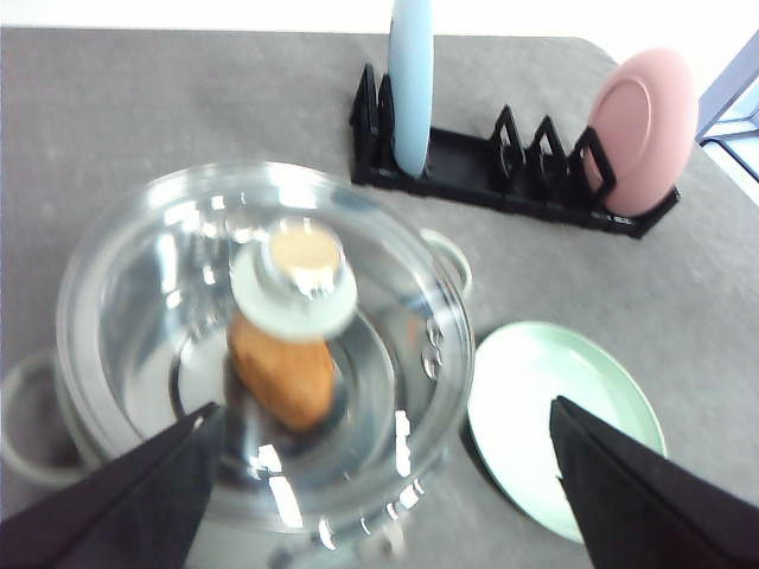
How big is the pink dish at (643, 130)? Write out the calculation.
True span ≈ 17.5 cm
Edge pixels: (633, 56), (660, 202)
Span in the image = √((660 − 633)² + (202 − 56)²) = 148 px
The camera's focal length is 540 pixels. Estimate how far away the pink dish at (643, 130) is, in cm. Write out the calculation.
Depth = focal length × true span ÷ span in the image = 540 × 17.5 ÷ 148 = 63.9 cm
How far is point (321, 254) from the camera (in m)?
0.292
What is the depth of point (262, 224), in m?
0.403
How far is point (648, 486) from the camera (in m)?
0.087
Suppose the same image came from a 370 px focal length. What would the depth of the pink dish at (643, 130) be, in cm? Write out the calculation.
Depth = focal length × true span ÷ span in the image = 370 × 17.5 ÷ 148 = 43.8 cm
